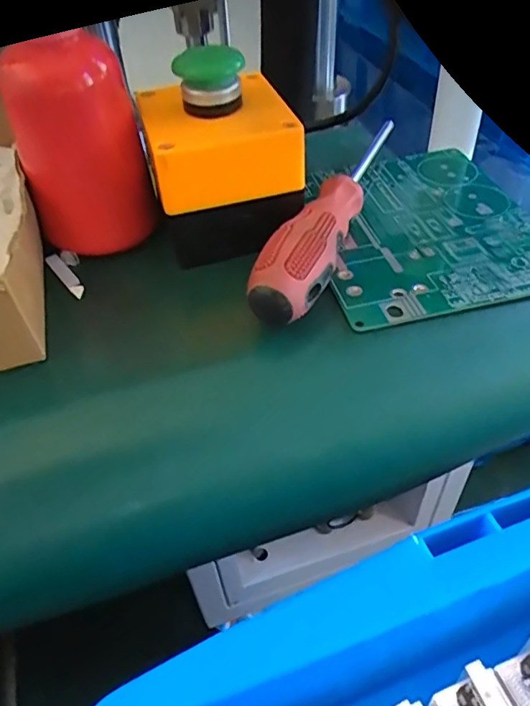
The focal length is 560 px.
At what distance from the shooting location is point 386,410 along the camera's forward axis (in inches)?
10.00

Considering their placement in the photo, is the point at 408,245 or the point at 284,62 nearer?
the point at 408,245

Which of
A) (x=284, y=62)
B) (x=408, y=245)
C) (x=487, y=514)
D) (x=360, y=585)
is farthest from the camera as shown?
(x=284, y=62)

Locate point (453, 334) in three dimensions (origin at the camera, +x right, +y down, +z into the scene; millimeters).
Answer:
(86, -8, 257)

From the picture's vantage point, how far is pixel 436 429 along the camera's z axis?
261 mm

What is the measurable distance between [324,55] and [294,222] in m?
0.36

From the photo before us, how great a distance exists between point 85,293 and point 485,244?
0.687ft

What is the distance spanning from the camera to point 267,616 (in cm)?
22.7

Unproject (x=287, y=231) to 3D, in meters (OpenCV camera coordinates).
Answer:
(0.010, -0.055, 0.255)

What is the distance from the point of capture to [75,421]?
249mm

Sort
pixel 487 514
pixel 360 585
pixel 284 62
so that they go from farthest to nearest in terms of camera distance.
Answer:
pixel 284 62
pixel 487 514
pixel 360 585

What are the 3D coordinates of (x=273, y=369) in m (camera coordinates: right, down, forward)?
(0.004, 0.008, 0.256)

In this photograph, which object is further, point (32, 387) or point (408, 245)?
point (408, 245)

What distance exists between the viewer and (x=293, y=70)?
0.42 m

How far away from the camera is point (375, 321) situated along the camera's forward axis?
0.26 metres

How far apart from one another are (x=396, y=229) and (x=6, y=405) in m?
0.21

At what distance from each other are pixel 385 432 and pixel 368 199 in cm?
14.5

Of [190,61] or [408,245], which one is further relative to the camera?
[408,245]

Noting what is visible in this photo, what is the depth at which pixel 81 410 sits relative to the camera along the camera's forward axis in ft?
0.83

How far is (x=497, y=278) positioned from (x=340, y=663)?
18.9cm

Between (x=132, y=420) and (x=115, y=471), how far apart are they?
24 millimetres

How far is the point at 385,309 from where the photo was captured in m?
0.26

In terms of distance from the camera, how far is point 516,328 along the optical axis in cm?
26.2
